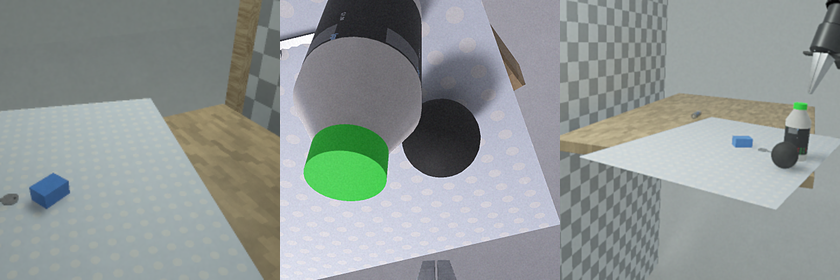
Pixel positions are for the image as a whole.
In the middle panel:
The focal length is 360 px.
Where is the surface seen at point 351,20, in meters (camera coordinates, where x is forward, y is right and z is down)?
(0.159, -0.030, -0.053)

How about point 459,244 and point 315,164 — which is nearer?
point 315,164

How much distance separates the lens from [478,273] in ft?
8.666

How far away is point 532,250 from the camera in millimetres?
2383

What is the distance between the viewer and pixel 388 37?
0.511ft

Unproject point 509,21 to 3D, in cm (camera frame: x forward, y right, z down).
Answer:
(120.4, 30.0, -39.8)

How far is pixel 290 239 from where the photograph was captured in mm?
423

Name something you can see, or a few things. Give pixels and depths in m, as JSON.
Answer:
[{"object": "ball", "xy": [443, 139], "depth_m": 0.231}, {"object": "bottle", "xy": [359, 93], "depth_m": 0.137}]

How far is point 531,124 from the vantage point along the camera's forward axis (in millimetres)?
1544

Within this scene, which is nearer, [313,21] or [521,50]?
[313,21]

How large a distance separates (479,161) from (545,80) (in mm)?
1167

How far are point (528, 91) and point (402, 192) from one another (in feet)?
3.858

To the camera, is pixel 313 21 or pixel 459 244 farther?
pixel 459 244

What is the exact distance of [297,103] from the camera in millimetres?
153

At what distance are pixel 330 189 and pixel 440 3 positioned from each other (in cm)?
13.6

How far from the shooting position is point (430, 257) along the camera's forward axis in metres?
2.448

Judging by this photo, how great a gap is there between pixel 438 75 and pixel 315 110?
13.1cm

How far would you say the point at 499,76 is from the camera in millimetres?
255
